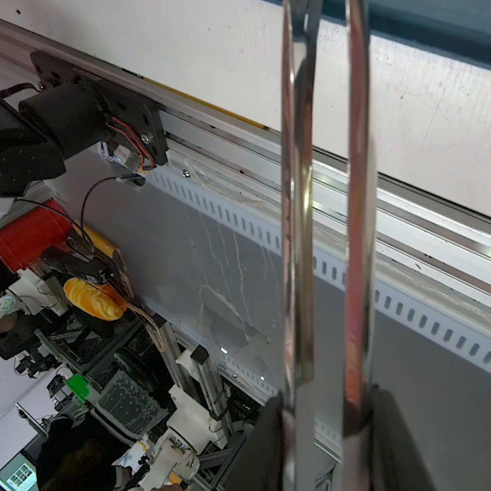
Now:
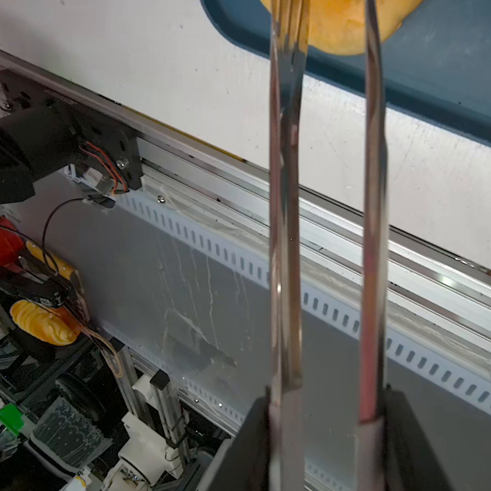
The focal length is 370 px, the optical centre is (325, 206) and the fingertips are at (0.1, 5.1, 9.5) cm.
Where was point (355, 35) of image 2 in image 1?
out of view
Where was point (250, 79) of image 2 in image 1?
[264, 33]
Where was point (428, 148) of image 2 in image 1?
[464, 96]
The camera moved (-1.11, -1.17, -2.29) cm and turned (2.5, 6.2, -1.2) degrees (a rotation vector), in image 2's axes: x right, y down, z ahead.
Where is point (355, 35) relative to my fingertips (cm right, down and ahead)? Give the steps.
Same point in image 1: out of view, so can't triangulate
Depth ≈ 18.4 cm
Right of the camera ≈ 1.5 cm
Down from the camera ≈ -8.0 cm
Offset = (right, down, depth) - fingertips = (1.5, -8.0, 18.4) - (0.1, 5.1, 9.5) = (1.4, -13.1, 8.9) cm
Would closing now pinch that exact spot? no
